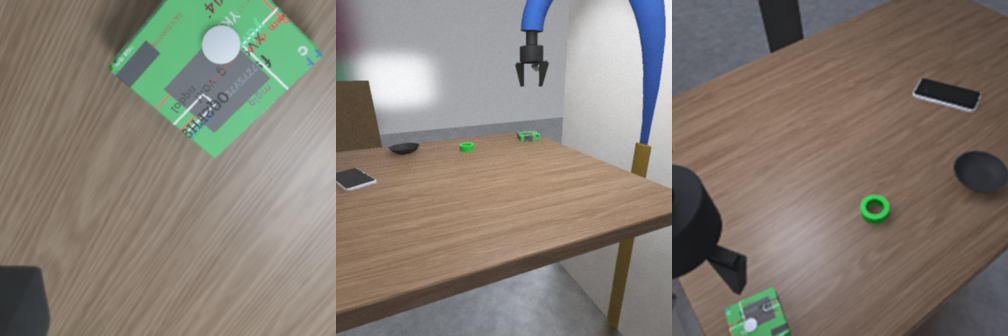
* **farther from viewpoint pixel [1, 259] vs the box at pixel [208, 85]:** Pixel [1, 259].
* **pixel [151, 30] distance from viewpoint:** 22.5 cm.
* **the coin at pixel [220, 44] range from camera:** 22.4 cm.
